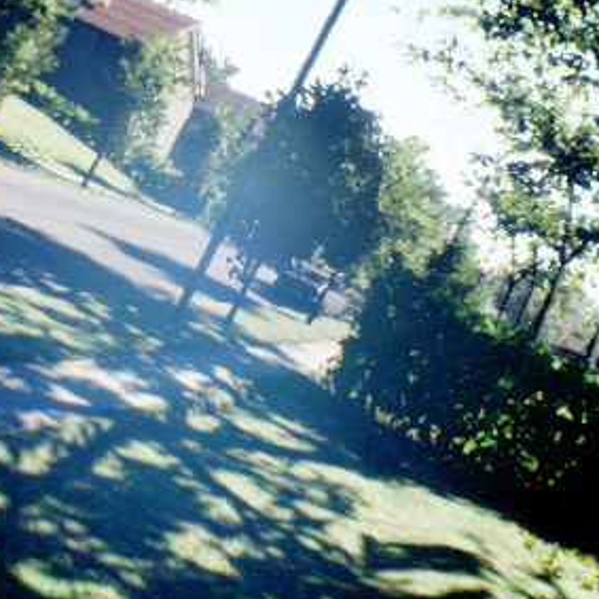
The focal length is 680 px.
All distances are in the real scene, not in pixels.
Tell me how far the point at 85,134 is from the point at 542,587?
38.4 m

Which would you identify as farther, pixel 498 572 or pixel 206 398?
pixel 206 398

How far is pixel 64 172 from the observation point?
28078 millimetres

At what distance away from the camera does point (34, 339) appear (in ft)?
29.8

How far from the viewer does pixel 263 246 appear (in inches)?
607

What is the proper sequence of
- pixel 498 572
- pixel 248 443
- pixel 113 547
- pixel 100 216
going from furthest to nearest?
pixel 100 216, pixel 248 443, pixel 498 572, pixel 113 547

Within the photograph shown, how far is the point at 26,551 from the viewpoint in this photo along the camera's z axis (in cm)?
544

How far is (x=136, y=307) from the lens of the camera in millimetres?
13412

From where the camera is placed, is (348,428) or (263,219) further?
(263,219)

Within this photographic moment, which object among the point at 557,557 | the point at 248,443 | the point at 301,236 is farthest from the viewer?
the point at 301,236

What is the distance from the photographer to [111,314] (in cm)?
1207

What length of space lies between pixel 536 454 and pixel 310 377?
486cm

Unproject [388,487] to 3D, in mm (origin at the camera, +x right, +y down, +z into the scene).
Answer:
(1312, 2810, 11375)

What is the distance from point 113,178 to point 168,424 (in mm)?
28726

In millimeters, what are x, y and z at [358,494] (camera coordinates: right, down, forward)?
(780, 2668, 10404)

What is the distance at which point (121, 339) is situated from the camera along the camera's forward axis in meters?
11.1

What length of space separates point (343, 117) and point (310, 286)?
1007 centimetres

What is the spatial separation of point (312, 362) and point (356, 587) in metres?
10.1

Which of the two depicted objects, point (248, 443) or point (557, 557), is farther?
point (557, 557)

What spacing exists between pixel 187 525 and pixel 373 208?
15.8 metres

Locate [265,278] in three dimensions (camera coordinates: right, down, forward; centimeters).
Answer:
(-163, -113, 3035)

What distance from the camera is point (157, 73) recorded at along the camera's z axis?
25.7 meters

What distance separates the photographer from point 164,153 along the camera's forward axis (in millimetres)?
55018
